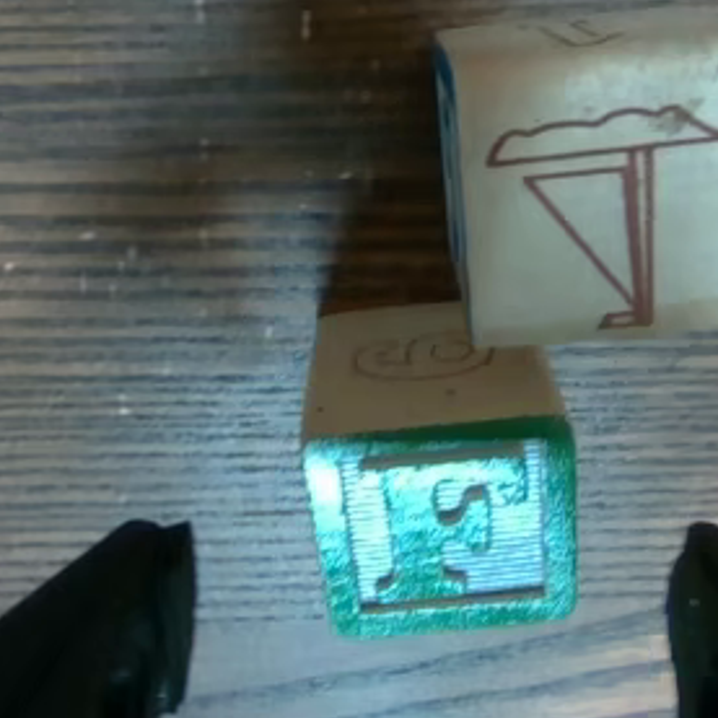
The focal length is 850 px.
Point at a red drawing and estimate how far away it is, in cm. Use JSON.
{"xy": [625, 138], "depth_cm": 7.9}
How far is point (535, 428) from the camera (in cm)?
8.3
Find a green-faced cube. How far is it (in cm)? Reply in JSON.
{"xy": [436, 436], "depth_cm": 8.3}
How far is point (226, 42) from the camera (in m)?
0.10
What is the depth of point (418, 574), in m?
0.09
